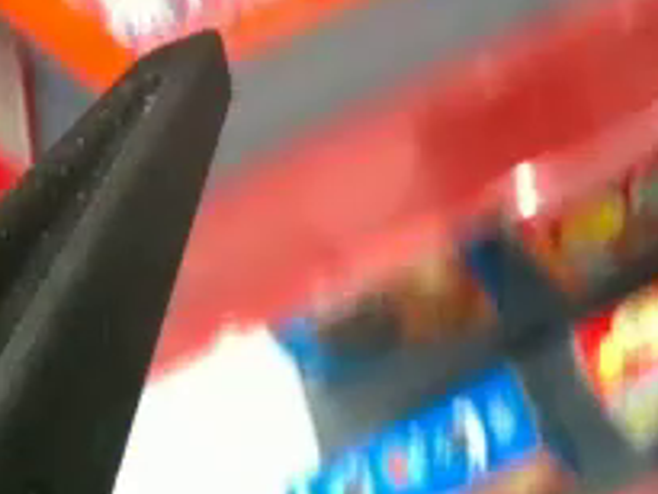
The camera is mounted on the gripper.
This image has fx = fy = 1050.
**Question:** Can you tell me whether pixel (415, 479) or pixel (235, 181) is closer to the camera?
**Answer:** That's pixel (235, 181).

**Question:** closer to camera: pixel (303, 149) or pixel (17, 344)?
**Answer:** Should be pixel (17, 344).

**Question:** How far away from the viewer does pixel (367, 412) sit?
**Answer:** Maybe 71.6cm.

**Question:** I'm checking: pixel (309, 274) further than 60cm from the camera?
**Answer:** Nope

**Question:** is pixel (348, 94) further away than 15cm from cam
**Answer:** Yep

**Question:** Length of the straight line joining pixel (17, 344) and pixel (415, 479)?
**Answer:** Around 52.6cm, point to point.

